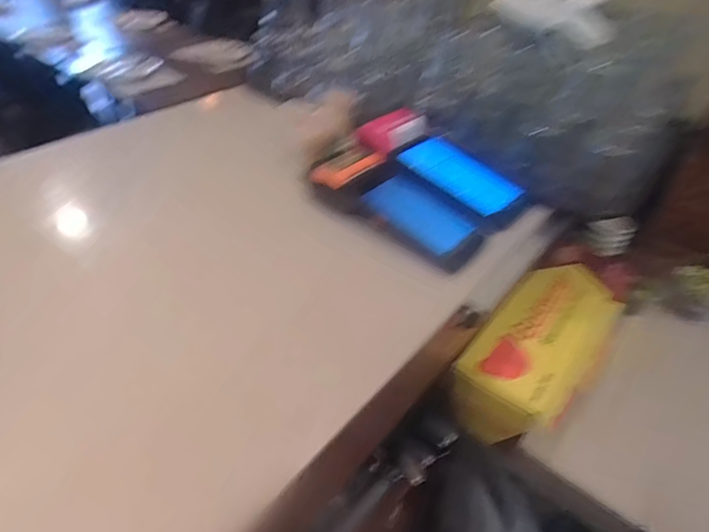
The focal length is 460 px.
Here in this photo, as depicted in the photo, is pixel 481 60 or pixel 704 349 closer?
pixel 481 60

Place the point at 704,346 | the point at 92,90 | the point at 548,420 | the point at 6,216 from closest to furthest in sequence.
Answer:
the point at 548,420 < the point at 6,216 < the point at 704,346 < the point at 92,90

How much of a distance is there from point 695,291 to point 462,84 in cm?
50.8

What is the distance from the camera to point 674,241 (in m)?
0.792

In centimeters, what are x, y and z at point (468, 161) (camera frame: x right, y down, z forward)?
(14.7, -13.5, 59.5)

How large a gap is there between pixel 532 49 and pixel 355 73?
288 mm

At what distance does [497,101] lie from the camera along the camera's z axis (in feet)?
1.992

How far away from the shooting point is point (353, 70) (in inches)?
29.09

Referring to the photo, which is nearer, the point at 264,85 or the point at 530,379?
the point at 530,379

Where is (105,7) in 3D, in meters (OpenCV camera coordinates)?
(-1.228, -1.276, 2.275)

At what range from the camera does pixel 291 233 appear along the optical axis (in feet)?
2.040

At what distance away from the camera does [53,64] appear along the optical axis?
1.838 meters

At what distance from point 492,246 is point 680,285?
1.454 ft

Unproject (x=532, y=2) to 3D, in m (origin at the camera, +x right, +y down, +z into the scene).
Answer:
(0.256, -0.378, 0.663)

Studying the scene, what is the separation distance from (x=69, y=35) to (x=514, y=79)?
7.255 feet

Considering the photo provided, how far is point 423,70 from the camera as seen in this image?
71.4 cm

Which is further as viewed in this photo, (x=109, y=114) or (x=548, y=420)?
(x=109, y=114)

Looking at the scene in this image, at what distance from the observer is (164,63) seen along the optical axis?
6.035ft

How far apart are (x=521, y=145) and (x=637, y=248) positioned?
331mm

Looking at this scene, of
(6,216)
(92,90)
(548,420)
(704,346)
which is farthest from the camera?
(92,90)

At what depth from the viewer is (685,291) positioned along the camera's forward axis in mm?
752

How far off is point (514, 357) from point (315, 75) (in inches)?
21.20

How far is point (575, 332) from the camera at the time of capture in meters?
0.625
